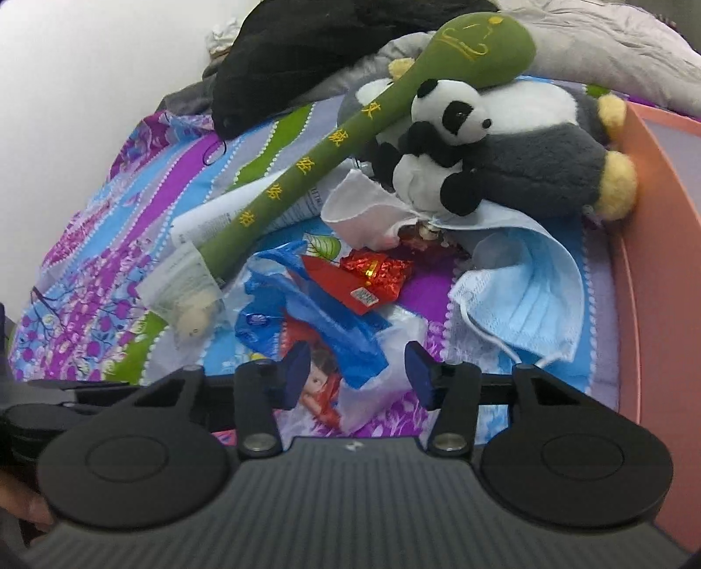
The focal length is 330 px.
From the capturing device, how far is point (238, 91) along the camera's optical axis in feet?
1.551

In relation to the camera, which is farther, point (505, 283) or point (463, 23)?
point (463, 23)

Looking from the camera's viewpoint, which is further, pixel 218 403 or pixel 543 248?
pixel 543 248

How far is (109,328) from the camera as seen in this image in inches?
12.07

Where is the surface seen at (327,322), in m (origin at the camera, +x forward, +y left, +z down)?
(0.187, 0.017, 0.030)

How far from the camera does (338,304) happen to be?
19.4 cm

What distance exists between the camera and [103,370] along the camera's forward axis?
0.820 ft

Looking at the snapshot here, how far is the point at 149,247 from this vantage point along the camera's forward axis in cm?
39.1

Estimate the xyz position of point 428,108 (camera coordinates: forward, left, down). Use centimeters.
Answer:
(20.2, -5.0, -11.2)

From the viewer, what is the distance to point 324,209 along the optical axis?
0.230 metres

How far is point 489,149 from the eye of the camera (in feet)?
0.714

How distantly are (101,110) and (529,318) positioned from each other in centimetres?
154.7

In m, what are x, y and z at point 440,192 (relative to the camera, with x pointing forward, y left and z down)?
(0.227, -0.062, -0.057)

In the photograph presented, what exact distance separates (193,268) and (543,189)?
1.012 feet

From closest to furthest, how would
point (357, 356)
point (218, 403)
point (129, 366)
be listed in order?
1. point (218, 403)
2. point (357, 356)
3. point (129, 366)

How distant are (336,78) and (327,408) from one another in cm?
49.1

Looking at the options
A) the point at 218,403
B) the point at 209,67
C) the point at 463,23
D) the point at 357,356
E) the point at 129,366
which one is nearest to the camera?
the point at 218,403

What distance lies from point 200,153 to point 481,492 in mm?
630

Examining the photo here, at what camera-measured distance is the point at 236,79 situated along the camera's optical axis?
460mm

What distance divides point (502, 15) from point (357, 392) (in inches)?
13.48

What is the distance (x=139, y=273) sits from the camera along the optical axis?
34.0 cm

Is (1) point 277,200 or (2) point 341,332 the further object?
(1) point 277,200

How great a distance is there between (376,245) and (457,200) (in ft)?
0.238
